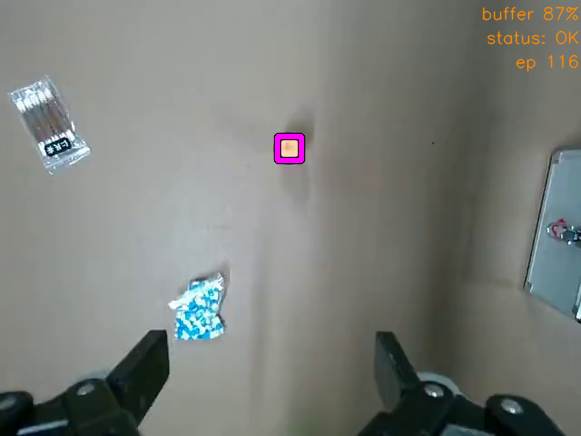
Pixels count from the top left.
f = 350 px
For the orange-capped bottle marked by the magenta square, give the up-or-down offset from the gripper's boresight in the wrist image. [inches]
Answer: Up: 4.3 inches
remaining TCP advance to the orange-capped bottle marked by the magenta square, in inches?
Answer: 13.4 inches
